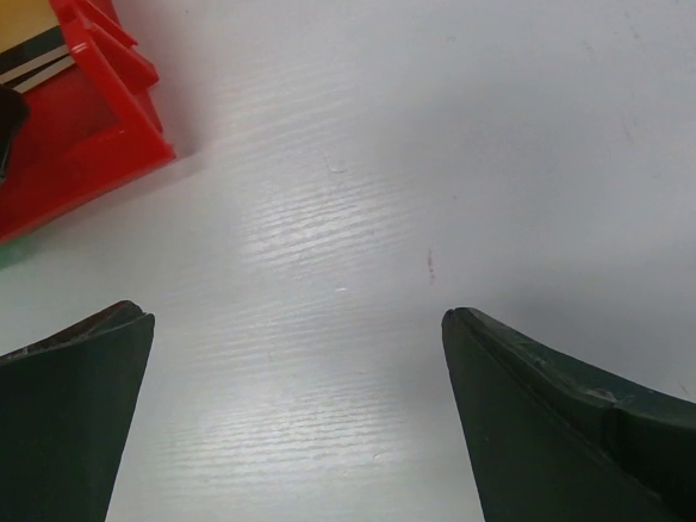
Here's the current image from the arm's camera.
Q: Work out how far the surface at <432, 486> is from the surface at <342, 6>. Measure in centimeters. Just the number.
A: 25.1
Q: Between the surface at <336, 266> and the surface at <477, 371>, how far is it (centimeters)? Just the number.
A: 15.0
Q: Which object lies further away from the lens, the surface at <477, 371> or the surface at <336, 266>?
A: surface at <336, 266>
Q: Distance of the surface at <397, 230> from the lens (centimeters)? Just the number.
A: 26.5
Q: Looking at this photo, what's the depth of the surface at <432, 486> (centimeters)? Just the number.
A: 26.3
